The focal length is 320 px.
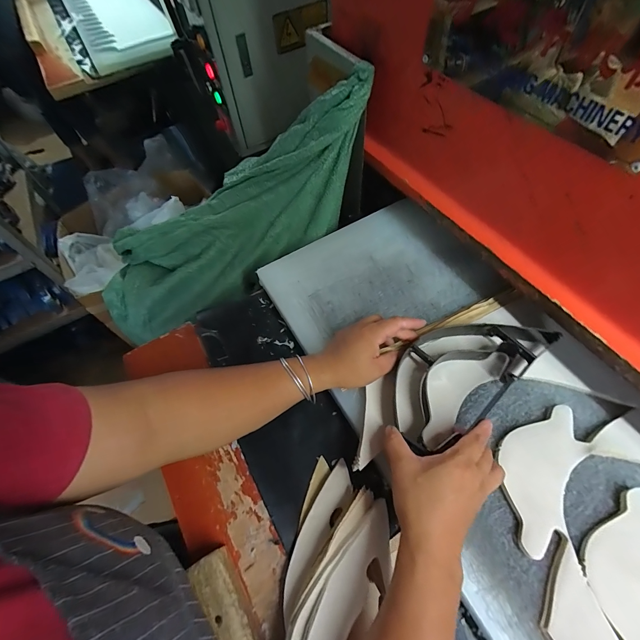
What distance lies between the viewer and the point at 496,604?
31.1 centimetres

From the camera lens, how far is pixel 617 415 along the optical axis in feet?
1.255

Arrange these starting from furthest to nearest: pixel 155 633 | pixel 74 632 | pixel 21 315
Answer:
pixel 21 315, pixel 155 633, pixel 74 632

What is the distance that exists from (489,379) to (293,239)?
0.394 metres

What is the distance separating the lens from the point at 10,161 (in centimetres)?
114.2

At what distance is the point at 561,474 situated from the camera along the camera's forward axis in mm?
348

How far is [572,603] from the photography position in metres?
0.298

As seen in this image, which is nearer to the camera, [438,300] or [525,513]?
[525,513]

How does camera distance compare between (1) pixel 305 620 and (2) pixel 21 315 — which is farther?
(2) pixel 21 315

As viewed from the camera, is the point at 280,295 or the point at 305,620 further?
the point at 280,295

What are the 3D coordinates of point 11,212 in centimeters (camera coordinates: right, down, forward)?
(-97.6, -34.0, 100.2)

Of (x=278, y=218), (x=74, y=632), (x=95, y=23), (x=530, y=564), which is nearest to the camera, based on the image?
(x=74, y=632)

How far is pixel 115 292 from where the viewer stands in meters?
0.675

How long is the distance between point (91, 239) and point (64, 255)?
0.388 ft

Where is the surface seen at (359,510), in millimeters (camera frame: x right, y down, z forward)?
(44, 211, 351)

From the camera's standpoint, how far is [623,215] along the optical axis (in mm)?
293

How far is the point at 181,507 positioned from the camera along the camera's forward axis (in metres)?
0.382

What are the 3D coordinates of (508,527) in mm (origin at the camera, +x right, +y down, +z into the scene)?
(203, 223, 341)

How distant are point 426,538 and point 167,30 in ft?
4.747

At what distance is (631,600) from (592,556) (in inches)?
1.56

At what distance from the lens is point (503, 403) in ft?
1.323

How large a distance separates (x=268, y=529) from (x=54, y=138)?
259.2 cm

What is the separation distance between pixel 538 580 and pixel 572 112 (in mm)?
451
